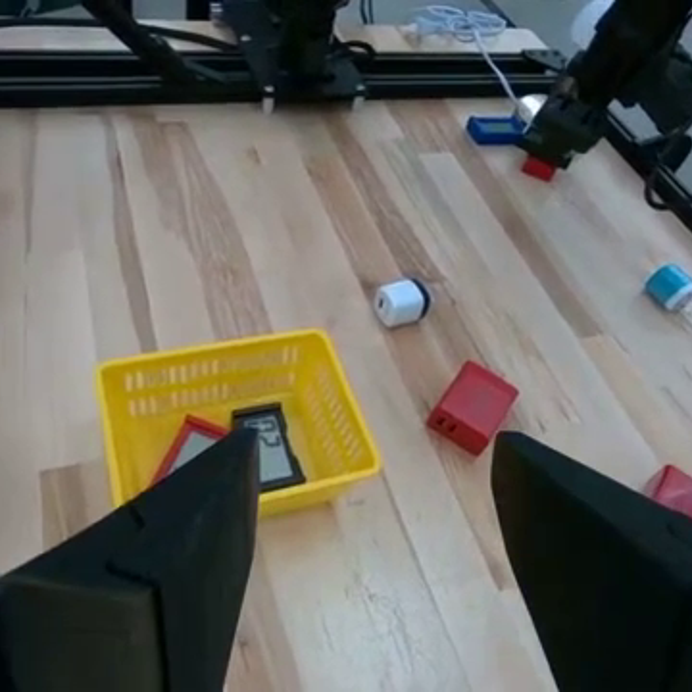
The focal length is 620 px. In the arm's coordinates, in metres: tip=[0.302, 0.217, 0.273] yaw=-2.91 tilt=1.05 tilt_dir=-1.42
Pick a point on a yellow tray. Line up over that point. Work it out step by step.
Yellow tray: at (223, 371)
Going straight down, the gripper lands: below the picture
Gap right in the picture ~ -0.042 m
Gap up in the picture ~ 0.201 m
Picture right, in the arm's axes = (cos(yaw), sin(yaw)) = (cos(-2.91), sin(-2.91)) = (-0.973, -0.230)
Picture up, in the arm's axes = (-sin(yaw), cos(yaw)) = (0.230, -0.973)
Move = gap right * picture right + gap up * picture up = -0.042 * (-0.973, -0.230) + 0.201 * (0.230, -0.973) = (0.087, -0.186) m
New position = tip + move = (0.302, 0.217) + (0.087, -0.186) = (0.389, 0.031) m
Distance to move = sqrt(0.087**2 + (-0.186)**2) = 0.205 m
Lined up before moving (within 0.02 m)? 0.205 >= 0.02, so no
